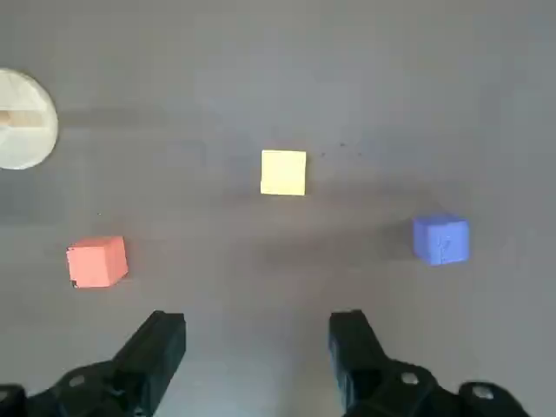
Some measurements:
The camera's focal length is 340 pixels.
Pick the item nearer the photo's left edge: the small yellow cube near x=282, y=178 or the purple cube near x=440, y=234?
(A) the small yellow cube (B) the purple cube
A
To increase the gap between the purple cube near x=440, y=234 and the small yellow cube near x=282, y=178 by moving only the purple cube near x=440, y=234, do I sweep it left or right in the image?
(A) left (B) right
B
